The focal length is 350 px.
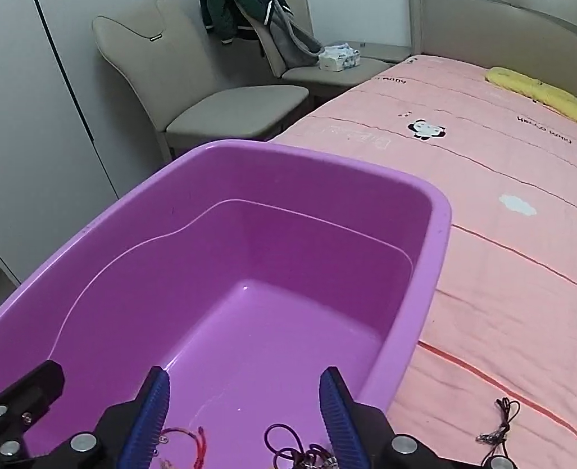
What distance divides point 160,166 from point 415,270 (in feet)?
4.44

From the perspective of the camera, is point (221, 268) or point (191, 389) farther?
point (221, 268)

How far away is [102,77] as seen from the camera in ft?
3.32

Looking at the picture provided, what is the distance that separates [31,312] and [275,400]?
240 millimetres

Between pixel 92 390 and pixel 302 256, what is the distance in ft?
0.84

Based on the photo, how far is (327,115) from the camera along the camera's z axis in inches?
33.29

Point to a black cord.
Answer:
(501, 433)

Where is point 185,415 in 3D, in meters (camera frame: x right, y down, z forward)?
(-0.101, 0.180, 0.299)

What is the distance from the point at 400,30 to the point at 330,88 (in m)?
0.83

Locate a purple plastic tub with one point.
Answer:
(428, 274)

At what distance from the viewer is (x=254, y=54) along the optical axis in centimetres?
158.6

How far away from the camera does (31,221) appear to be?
3.163 feet

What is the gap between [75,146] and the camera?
102.5 centimetres

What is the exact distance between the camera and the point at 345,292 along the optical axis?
0.36 m

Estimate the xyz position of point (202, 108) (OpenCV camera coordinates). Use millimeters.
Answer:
(-279, -444, 1110)

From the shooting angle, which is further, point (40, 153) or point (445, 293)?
point (40, 153)

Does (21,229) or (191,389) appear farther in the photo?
(21,229)

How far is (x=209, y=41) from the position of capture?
1.33 meters

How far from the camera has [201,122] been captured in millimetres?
1018
